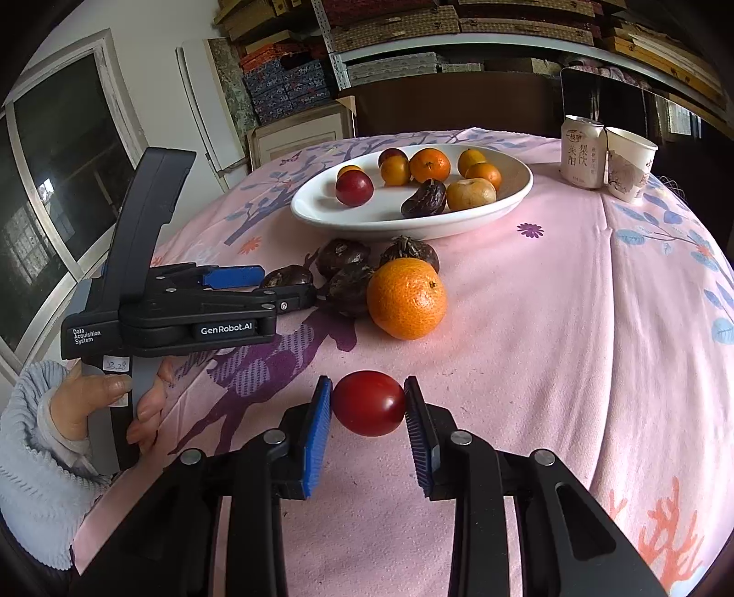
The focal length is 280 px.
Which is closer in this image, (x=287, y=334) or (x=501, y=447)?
(x=501, y=447)

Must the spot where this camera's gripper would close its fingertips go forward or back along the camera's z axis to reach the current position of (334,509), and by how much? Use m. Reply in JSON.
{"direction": "back", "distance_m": 0.020}

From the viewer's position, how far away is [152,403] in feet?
0.435

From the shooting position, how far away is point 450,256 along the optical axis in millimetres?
214

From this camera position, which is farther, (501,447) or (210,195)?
(210,195)

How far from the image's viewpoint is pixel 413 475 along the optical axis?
0.115 metres

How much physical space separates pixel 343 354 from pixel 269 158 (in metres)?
1.454

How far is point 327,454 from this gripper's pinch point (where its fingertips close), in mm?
42

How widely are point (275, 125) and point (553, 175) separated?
136.0 cm

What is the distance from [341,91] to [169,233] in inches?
40.41

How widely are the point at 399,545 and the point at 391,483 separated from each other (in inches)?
1.25

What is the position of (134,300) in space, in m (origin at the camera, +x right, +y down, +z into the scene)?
(-0.114, -0.006, 0.102)

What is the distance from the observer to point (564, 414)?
0.111m

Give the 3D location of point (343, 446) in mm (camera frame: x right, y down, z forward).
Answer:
(-13, 68, 133)

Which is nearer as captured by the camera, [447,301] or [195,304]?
[195,304]

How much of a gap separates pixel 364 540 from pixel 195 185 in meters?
1.532

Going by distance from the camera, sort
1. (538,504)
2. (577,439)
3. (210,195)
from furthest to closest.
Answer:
(210,195) → (577,439) → (538,504)

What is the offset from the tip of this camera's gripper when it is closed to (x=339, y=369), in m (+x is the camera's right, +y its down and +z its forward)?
(-0.019, -0.003, 0.038)

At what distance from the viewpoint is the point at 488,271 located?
194mm

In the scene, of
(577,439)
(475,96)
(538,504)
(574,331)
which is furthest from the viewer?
(475,96)

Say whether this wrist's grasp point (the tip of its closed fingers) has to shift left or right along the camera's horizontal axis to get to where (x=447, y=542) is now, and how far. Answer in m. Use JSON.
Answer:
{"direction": "right", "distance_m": 0.032}

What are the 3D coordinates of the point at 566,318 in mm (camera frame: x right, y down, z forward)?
(126, 3, 148)

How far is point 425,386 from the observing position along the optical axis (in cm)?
14.7

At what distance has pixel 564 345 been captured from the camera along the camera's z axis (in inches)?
5.39

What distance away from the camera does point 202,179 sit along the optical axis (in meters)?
1.141

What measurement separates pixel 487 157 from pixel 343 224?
0.742 ft

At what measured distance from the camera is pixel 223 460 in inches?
2.70
